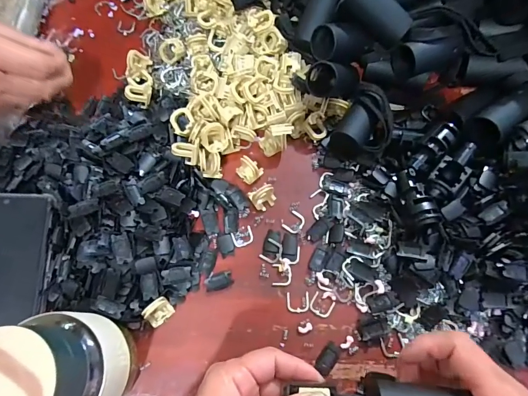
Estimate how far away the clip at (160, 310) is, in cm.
28.0
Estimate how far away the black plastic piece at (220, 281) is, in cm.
29.7
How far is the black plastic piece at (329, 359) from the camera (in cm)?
27.5
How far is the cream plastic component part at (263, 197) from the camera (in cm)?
31.7
